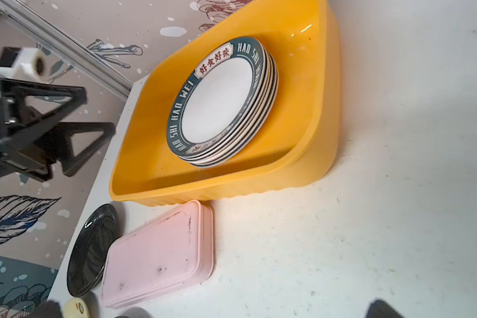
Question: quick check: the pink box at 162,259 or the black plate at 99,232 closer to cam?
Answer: pink box

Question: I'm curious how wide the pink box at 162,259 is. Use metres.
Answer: 0.097

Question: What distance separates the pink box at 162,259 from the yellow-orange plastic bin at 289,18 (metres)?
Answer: 0.329

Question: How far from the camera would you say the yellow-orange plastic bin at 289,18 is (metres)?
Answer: 0.403

